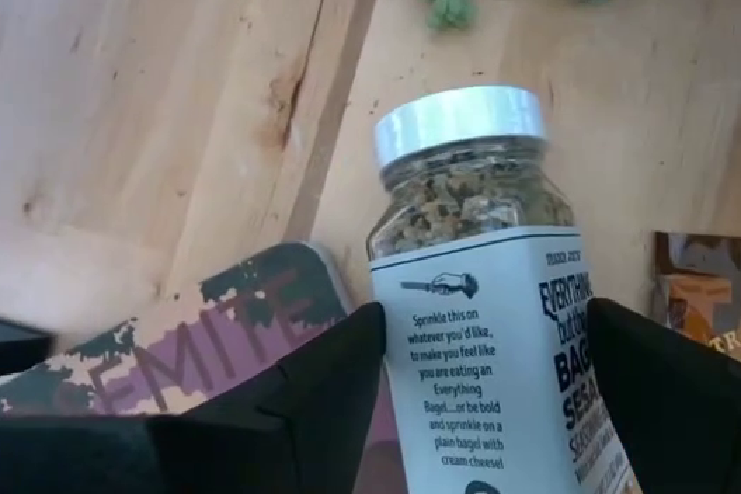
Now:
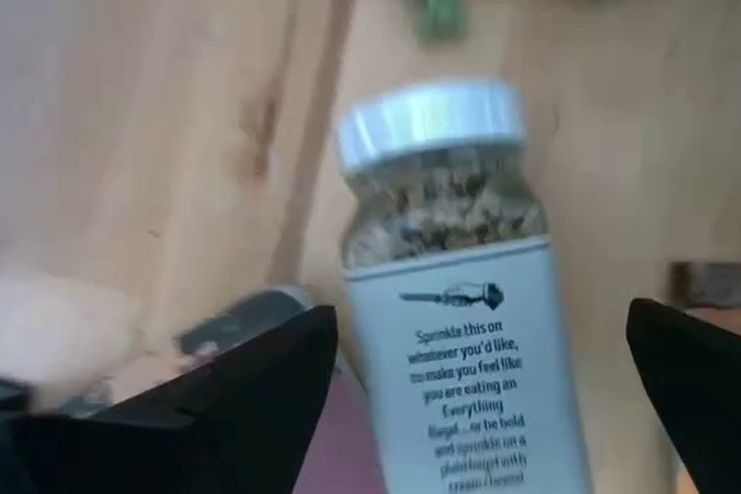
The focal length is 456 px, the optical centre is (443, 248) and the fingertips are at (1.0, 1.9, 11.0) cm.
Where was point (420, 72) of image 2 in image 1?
[431, 58]
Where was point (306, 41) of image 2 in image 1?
[331, 22]
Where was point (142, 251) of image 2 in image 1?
[168, 210]
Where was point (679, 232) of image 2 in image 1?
[660, 204]
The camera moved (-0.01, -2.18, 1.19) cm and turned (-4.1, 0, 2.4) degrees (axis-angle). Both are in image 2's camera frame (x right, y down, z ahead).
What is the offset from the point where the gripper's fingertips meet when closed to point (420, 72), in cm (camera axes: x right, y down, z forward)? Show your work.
In image 1: (431, 58)
Lens distortion: small
Corrected for the turn = (431, 58) rotated by (4.1, 0, -2.4) degrees = (422, 19)
Parallax in y = 19 - 72 = -53 px
Pixels from centre = 19 - 248 = -229 px
Depth = (focal length * move down - pixels from centre * move ahead) / parallax = (456 * (-2.18) - (-229) * 1.19) / (-53) = (-994.08 - (-272.51)) / (-53) = -721.57 / (-53) = 13.6 cm
Right of the camera = (x - centre x) * depth / focal length = (420 - 443) * 13.6 / 456 = -0.7 cm
Down from the camera = (y - centre y) * depth / focal length = (72 - 248) * 13.6 / 456 = -5.2 cm
From the fingertips = (right, down, depth) - fingertips = (-0.7, -5.2, 13.6) - (1.0, 1.9, 11.0) = (-1.7, -7.1, 2.6) cm
Is that point where the fingertips would close? no
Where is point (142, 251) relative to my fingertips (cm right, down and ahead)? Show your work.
In image 1: (168, 210)
Lens distortion: small
Corrected for the turn = (168, 210) rotated by (4.1, 0, -2.4) degrees = (164, 189)
Parallax in y = 189 - 251 = -62 px
Pixels from centre = 189 - 248 = -59 px
Depth = (focal length * move down - pixels from centre * move ahead) / parallax = (456 * (-2.18) - (-59) * 1.19) / (-62) = (-994.08 - (-70.21)) / (-62) = -923.87 / (-62) = 14.9 cm
Right of the camera = (x - centre x) * depth / focal length = (142 - 443) * 14.9 / 456 = -9.8 cm
Down from the camera = (y - centre y) * depth / focal length = (251 - 248) * 14.9 / 456 = 0.1 cm
From the fingertips = (right, down, depth) - fingertips = (-9.8, 0.1, 14.9) - (1.0, 1.9, 11.0) = (-10.8, -1.8, 3.9) cm
Is that point where the fingertips would close? no
